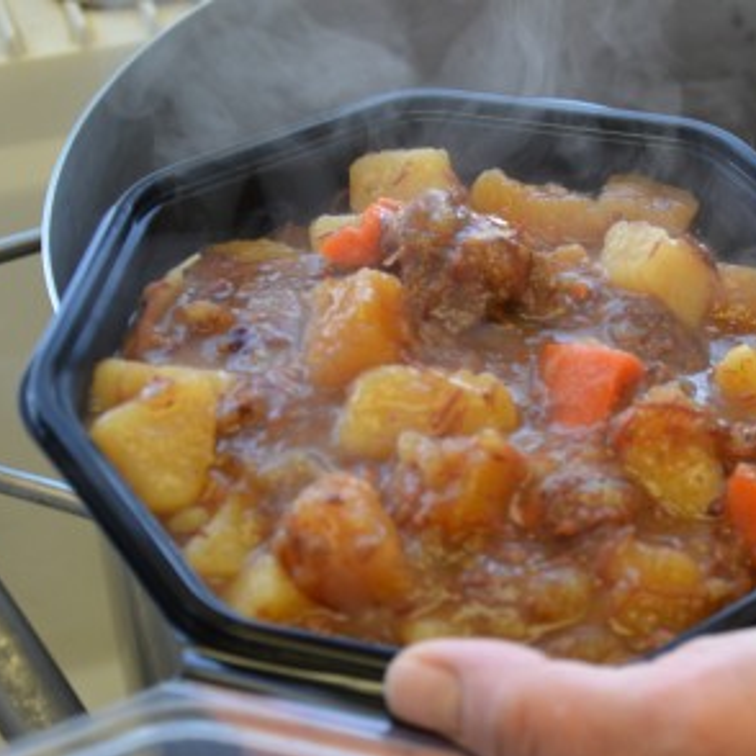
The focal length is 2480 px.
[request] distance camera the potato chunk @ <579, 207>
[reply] In this image, the depth of the potato chunk @ <579, 207> is roughly 590 millimeters.
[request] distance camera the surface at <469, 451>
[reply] In this image, the depth of the surface at <469, 451> is roughly 505 millimeters.
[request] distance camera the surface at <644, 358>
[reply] In this image, the depth of the surface at <644, 358> is roughly 545 millimeters.
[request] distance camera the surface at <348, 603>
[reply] In this image, the depth of the surface at <348, 603> is roughly 494 millimeters.
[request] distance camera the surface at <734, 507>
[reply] In this image, the depth of the surface at <734, 507> is roughly 516 millimeters.
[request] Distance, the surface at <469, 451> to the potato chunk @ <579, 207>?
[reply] A string stretched from the surface at <469, 451> to the potato chunk @ <579, 207> would measure 104 millimeters.
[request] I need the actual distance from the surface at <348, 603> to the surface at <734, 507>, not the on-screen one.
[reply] Measured in 3D, the distance from the surface at <348, 603> to the surface at <734, 507> is 82 millimeters.
